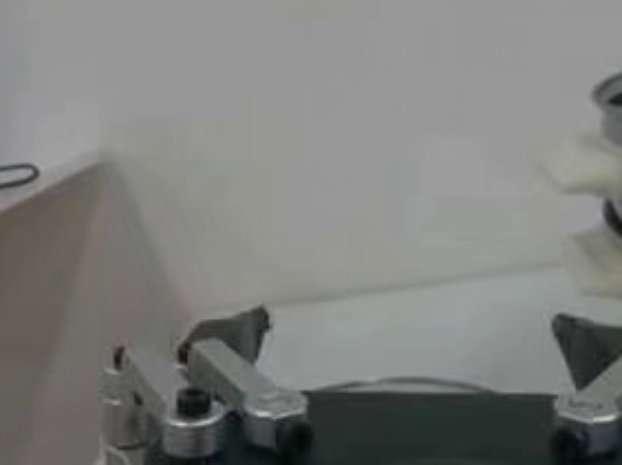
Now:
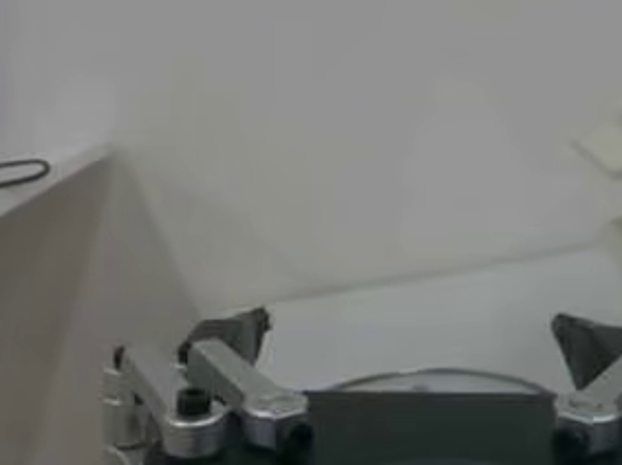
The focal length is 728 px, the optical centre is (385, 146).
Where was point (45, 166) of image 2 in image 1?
[34, 170]
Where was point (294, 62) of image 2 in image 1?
[282, 76]
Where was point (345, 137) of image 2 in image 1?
[330, 150]
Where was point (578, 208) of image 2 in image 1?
[558, 224]
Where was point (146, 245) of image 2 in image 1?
[135, 251]
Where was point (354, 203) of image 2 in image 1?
[338, 215]
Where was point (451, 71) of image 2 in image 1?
[434, 88]
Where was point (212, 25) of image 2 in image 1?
[204, 38]
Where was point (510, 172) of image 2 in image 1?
[491, 188]
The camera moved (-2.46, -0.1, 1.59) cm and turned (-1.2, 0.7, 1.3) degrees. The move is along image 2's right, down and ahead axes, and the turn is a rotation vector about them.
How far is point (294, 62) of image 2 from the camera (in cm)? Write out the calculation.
In image 1: (282, 76)
Lens distortion: small
Without the rotation = (282, 76) rotated by (1.2, -0.7, -1.3) degrees = (271, 63)
Shift in x = 271 - 294 = -23 px
Pixels from centre = 271 - 385 = -114 px
Depth = (focal length * move right - pixels from centre * move ahead) / shift = (728 * (-2.46) - (-114) * 1.59) / (-23) = (-1790.88 - (-181.26)) / (-23) = -1609.62 / (-23) = 70.0 cm
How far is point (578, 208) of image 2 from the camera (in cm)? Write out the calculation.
In image 1: (558, 224)
Lens distortion: small
Without the rotation = (558, 224) rotated by (1.2, -0.7, -1.3) degrees = (550, 205)
Shift in x = 550 - 578 = -28 px
Pixels from centre = 550 - 385 = 165 px
Depth = (focal length * move right - pixels from centre * move ahead) / shift = (728 * (-2.46) - 165 * 1.59) / (-28) = (-1790.88 - 262.35) / (-28) = -2053.23 / (-28) = 73.3 cm
